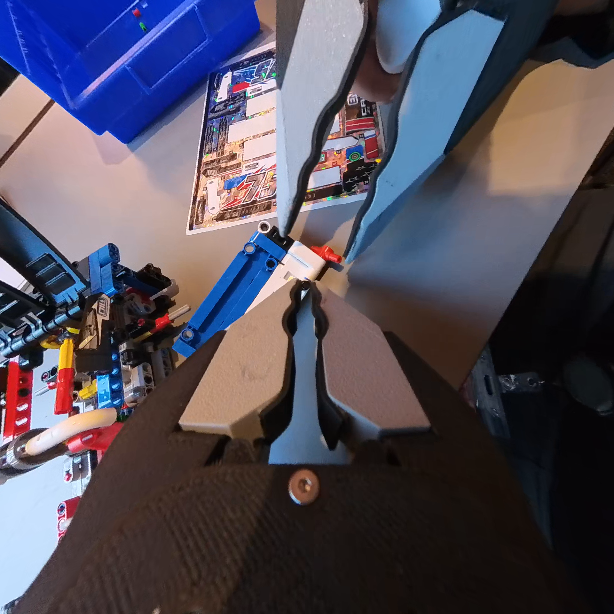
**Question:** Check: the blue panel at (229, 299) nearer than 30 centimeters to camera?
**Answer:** Yes

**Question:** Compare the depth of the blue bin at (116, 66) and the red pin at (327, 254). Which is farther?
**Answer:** The blue bin

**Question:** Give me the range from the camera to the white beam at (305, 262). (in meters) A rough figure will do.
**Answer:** 0.16 meters

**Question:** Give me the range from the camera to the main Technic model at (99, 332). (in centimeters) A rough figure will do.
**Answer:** 13 centimeters

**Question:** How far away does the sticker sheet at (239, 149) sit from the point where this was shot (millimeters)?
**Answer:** 223 millimeters

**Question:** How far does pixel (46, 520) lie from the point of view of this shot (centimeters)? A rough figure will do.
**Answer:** 17 centimeters

